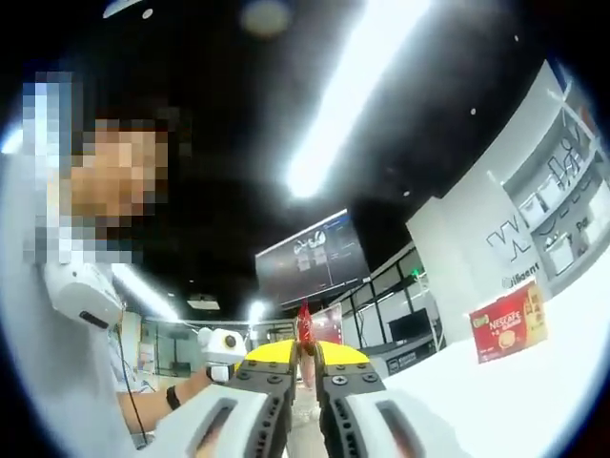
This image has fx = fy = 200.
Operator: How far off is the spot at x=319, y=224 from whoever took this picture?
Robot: around 97.1 cm
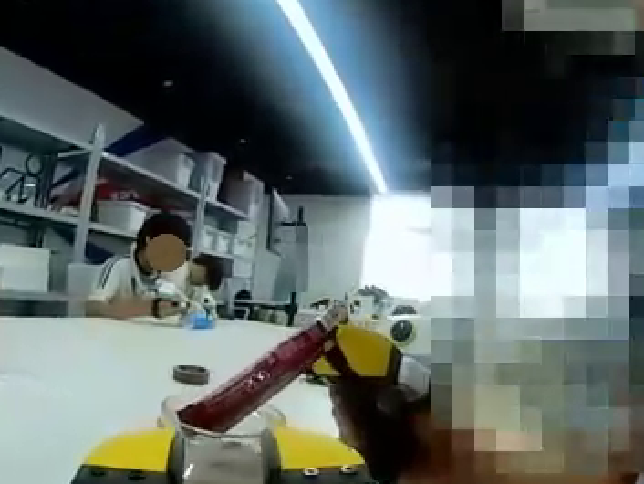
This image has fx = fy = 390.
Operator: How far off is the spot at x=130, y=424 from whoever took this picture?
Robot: around 46.4 cm
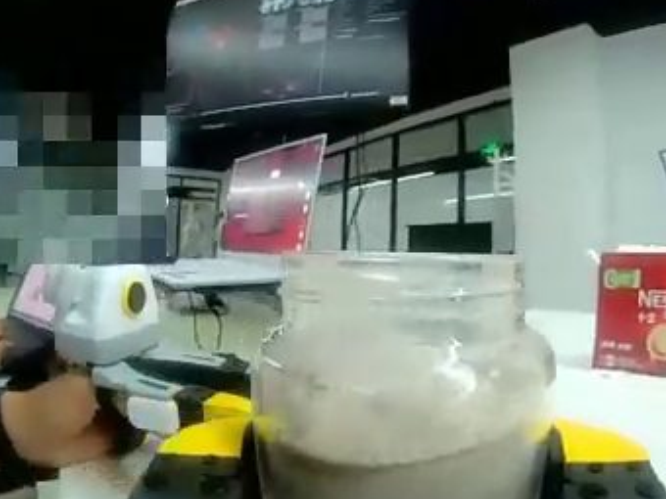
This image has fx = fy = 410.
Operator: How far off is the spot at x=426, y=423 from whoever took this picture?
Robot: around 7.0 cm
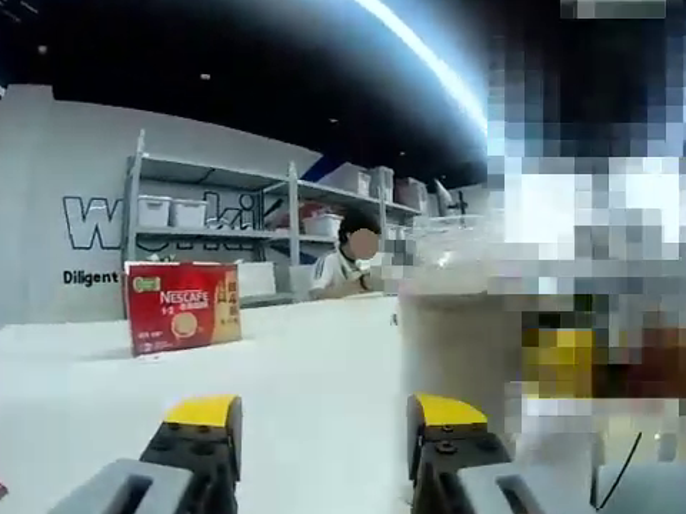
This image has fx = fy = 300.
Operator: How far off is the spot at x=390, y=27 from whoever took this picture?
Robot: around 166.6 cm
